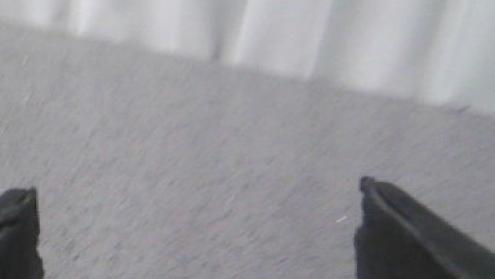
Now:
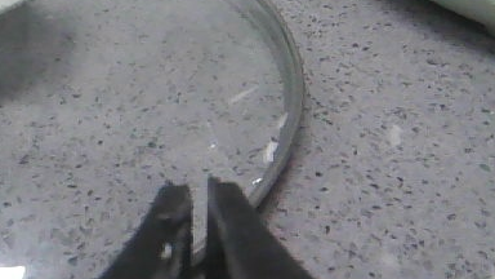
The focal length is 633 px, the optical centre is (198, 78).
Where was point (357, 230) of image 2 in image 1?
out of view
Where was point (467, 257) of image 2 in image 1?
out of view
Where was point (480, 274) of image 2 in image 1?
out of view
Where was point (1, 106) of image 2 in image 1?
out of view
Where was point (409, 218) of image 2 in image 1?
out of view
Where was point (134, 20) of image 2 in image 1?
out of view
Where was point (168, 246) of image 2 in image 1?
on the gripper
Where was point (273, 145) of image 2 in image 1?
out of view
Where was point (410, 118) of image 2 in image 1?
out of view
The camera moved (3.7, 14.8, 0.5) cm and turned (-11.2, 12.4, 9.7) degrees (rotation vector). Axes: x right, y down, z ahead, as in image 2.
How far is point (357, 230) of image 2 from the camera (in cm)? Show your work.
Same point in image 1: out of view, so can't triangulate
Depth by eye ≈ 17.8 cm
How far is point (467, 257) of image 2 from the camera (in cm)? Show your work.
Same point in image 1: out of view, so can't triangulate
Depth by eye ≈ 17.4 cm
